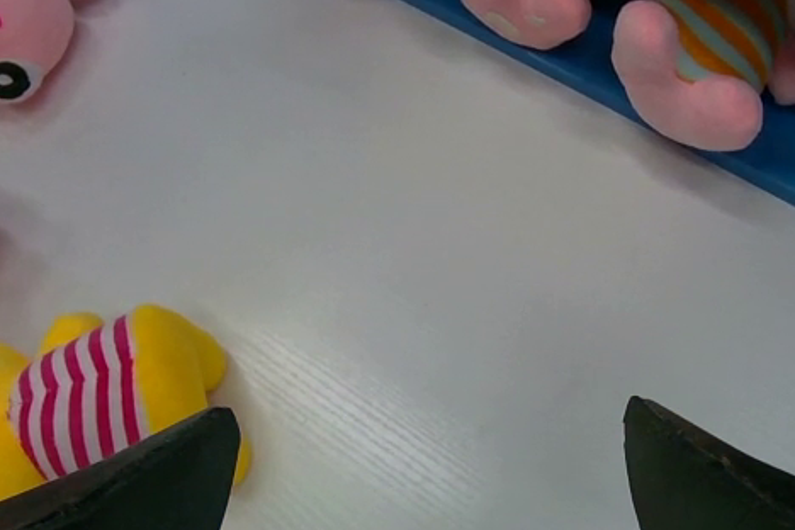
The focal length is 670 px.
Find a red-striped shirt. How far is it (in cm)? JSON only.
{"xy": [77, 410], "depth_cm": 29.7}
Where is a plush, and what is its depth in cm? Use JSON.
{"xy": [0, 423], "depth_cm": 30.0}
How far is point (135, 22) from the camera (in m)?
0.516
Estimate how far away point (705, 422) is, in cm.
34.4
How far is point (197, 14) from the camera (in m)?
0.513
